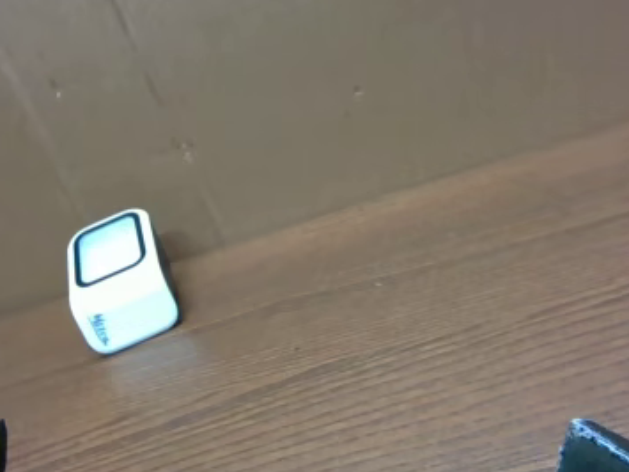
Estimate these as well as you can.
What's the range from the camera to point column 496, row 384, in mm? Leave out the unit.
342
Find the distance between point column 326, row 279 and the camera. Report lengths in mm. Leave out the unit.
514
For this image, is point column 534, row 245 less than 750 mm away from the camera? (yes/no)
Yes
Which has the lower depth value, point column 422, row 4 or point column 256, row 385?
point column 256, row 385
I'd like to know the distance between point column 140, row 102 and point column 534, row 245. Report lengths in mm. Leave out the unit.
404
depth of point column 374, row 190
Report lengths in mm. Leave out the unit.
627
